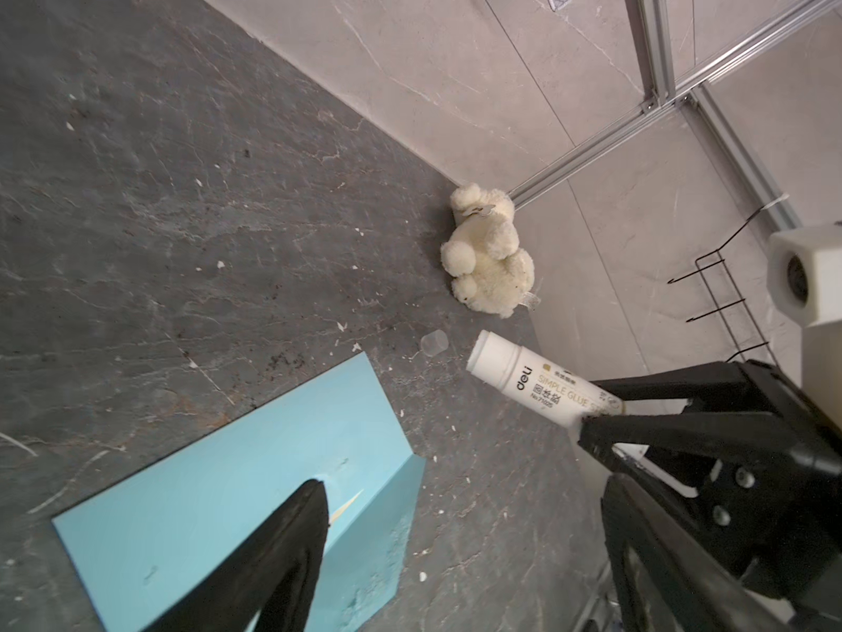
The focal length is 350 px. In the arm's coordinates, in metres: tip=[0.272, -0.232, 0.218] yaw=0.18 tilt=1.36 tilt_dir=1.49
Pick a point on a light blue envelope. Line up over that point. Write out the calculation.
Light blue envelope: at (191, 509)
Where the gripper would land: (157, 587)
Error right in the image ≈ -0.002 m
Error up in the image ≈ 0.034 m
Image right, in the arm's axes = (cos(yaw), sin(yaw)) = (cos(0.18), sin(0.18)) = (0.984, 0.179)
Image up, in the arm's axes = (-sin(yaw), cos(yaw)) = (-0.179, 0.984)
Move = error right × image right + error up × image up = -0.002 × (0.984, 0.179) + 0.034 × (-0.179, 0.984) = (-0.008, 0.033) m
Target = tip + move = (0.272, -0.232) + (-0.008, 0.033) = (0.264, -0.199) m
Distance to move = √((-0.008)² + 0.033²) = 0.034 m
Lined up before moving (within 0.02 m)? 0.034 ≥ 0.02, so no
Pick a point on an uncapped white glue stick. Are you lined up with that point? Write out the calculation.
Uncapped white glue stick: at (530, 383)
Where the gripper would land: (157, 587)
Error right in the image ≈ 0.056 m
Error up in the image ≈ 0.063 m
Image right, in the arm's axes = (cos(yaw), sin(yaw)) = (cos(0.18), sin(0.18)) = (0.984, 0.179)
Image up, in the arm's axes = (-sin(yaw), cos(yaw)) = (-0.179, 0.984)
Move = error right × image right + error up × image up = 0.056 × (0.984, 0.179) + 0.063 × (-0.179, 0.984) = (0.044, 0.072) m
Target = tip + move = (0.272, -0.232) + (0.044, 0.072) = (0.316, -0.160) m
Distance to move = √(0.044² + 0.072²) = 0.084 m
Lined up (within 0.02 m)? 0.084 ≥ 0.02, so no
